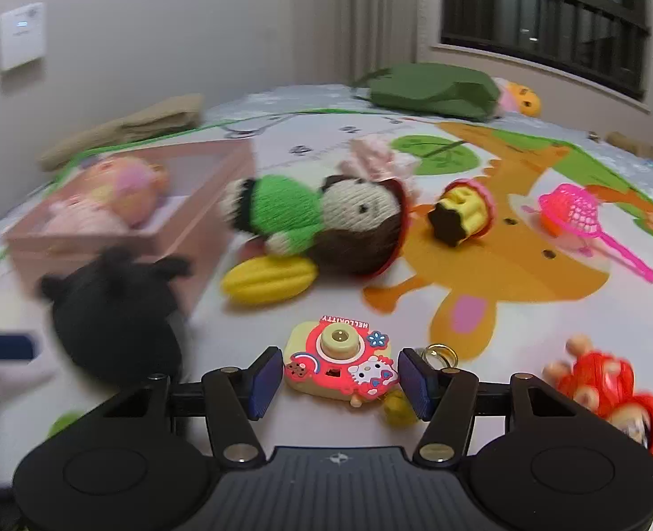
- Which is the far one, the point at (591, 142) or the point at (335, 441)?
- the point at (591, 142)
- Identify whichever of the point at (220, 254) and the point at (190, 229) lies farther from the camera.
- the point at (220, 254)
- Need depth of the point at (106, 95) from the camera. In mm, please.
- 685 mm
- How far away does the point at (320, 114) sit from the point where this was shot? In mm, please.
- 622 mm
- Estimate depth: the point at (123, 321). In mm, please.
- 131 mm
